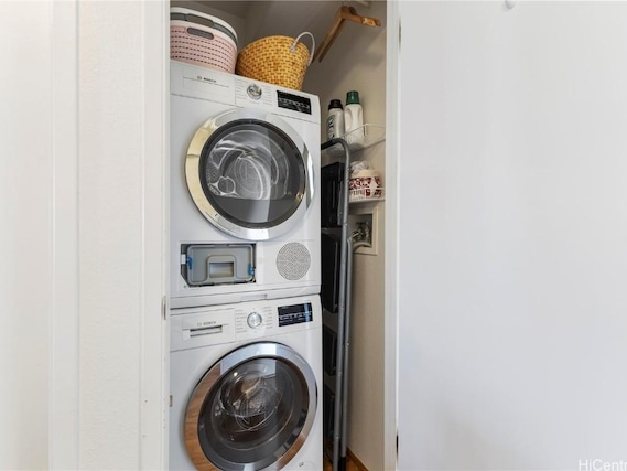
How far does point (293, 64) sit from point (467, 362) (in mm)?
1221

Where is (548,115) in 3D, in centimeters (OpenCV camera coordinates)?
(42, -22, 54)

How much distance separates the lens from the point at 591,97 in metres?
0.49

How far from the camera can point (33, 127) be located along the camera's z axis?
21.3 inches

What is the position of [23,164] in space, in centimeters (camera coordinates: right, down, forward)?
(-51, -12, 54)

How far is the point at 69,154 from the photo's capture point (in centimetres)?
55

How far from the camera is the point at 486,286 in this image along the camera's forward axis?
65 centimetres

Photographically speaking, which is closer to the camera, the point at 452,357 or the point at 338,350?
the point at 452,357

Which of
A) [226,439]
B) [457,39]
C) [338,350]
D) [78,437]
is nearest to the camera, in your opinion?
[78,437]

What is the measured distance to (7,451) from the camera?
536 mm

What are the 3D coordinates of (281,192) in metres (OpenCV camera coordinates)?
(-0.12, -0.17, 1.19)

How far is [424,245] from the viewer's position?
0.82m

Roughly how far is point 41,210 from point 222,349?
68 cm

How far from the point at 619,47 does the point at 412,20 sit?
559mm

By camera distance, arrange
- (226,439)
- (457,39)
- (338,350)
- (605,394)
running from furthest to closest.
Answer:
(338,350), (226,439), (457,39), (605,394)

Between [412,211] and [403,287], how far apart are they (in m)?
0.23

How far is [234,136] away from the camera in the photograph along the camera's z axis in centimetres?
111

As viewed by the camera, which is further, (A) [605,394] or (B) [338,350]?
(B) [338,350]

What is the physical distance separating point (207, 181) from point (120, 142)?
466 mm

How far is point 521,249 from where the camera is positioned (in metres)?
0.58

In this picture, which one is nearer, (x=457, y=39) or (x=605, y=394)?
(x=605, y=394)

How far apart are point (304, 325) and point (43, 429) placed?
797 mm

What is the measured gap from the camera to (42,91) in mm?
546
